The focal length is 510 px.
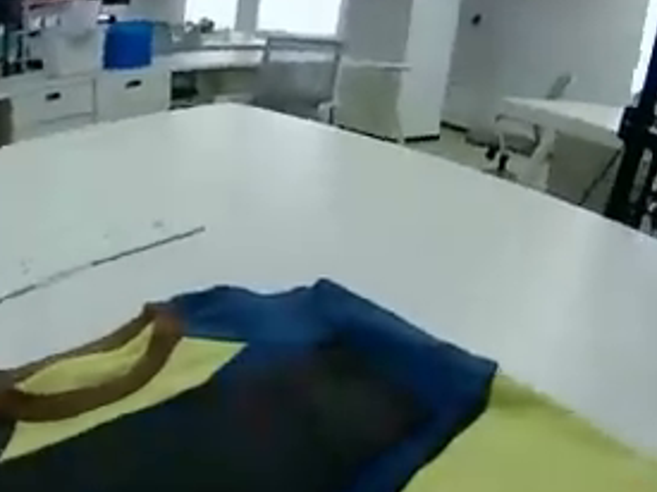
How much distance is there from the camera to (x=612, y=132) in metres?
1.809

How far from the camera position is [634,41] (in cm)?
376.7

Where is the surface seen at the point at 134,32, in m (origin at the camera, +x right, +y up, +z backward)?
(-1.005, 1.106, -2.282)

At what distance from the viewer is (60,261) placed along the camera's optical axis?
395 millimetres

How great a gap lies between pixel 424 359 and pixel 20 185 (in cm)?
59.1

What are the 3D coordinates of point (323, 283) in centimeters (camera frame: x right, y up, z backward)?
(-0.3, -2.6, -36.3)

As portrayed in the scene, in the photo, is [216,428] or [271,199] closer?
[216,428]

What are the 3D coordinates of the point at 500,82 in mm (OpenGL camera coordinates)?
(1673, 1715, -4747)

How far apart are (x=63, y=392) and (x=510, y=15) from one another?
527.6 cm

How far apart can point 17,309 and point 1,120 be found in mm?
2301

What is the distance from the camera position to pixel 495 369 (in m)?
0.270

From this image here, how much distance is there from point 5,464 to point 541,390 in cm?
30.4

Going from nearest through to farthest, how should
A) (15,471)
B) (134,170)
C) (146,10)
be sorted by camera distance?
(15,471) → (134,170) → (146,10)

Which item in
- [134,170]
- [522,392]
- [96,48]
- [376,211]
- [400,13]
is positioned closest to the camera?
[522,392]

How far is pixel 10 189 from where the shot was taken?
57.5 cm

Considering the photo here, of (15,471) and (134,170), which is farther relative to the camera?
(134,170)

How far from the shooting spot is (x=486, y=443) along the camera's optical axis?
0.235 meters

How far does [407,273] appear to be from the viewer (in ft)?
1.341

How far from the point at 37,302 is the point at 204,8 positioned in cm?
699.9

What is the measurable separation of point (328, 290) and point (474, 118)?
511.1cm

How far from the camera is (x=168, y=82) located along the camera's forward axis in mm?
2370

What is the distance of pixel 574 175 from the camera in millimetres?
2276

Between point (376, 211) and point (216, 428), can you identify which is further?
point (376, 211)
